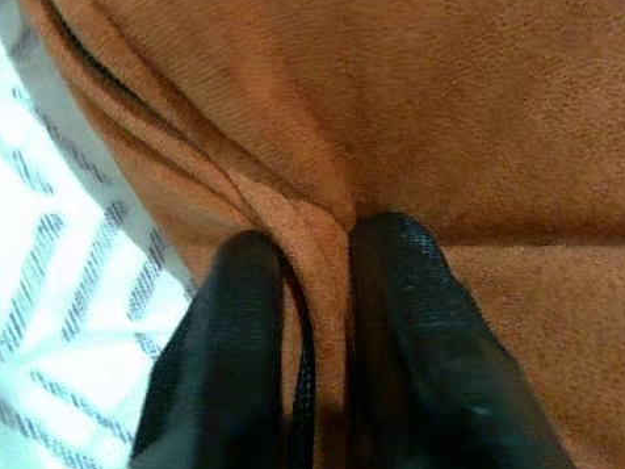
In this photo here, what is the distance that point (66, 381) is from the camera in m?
0.10

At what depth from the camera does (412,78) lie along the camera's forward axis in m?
0.08

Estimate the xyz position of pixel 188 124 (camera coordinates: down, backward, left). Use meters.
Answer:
(-0.019, -0.089, 0.021)

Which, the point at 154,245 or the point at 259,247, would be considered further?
the point at 154,245

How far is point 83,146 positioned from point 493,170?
7.9 centimetres

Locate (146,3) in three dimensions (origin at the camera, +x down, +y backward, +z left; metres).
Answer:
(-0.034, -0.073, 0.024)

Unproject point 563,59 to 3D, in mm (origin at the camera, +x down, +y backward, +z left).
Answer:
(-25, -75, -35)

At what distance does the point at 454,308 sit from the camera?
0.225ft

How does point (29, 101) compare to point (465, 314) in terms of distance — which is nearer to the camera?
point (465, 314)

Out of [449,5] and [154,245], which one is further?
[154,245]

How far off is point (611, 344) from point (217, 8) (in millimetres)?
80

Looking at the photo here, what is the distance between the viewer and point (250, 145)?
0.09 m

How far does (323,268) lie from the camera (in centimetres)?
8.5

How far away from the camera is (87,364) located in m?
0.10

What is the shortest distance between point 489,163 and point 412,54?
2.2cm

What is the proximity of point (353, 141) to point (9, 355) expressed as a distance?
77 millimetres

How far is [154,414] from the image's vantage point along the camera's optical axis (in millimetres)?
61

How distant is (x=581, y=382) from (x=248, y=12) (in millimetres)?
78

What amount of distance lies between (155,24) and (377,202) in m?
0.05

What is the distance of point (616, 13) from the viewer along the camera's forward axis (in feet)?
0.23

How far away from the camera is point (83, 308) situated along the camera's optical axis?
0.10 m
